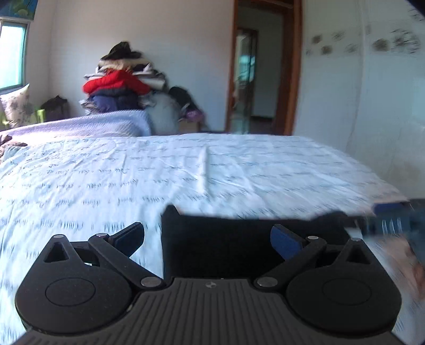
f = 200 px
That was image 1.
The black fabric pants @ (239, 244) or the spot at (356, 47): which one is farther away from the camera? The spot at (356, 47)
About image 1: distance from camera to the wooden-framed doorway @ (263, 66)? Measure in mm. Approximately 3556 mm
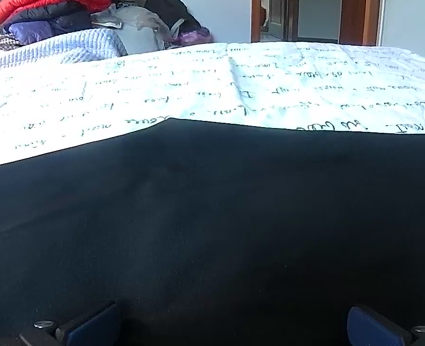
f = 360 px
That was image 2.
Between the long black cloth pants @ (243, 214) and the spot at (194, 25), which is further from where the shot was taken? The spot at (194, 25)
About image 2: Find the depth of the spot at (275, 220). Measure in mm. Approximately 179 mm
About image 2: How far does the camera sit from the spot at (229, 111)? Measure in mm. Approximately 336 mm
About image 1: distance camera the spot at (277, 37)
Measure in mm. Approximately 3157 mm
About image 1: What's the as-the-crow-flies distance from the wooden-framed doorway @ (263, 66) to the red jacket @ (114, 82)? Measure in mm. Approximately 3186 mm
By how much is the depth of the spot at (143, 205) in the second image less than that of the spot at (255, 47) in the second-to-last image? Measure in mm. 3246 mm
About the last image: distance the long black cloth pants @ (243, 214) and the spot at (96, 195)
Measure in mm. Approximately 89 mm
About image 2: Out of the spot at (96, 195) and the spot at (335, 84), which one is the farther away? The spot at (335, 84)
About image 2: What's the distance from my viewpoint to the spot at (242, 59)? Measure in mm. Approximately 552 mm
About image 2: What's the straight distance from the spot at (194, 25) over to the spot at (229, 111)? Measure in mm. Approximately 2113 mm
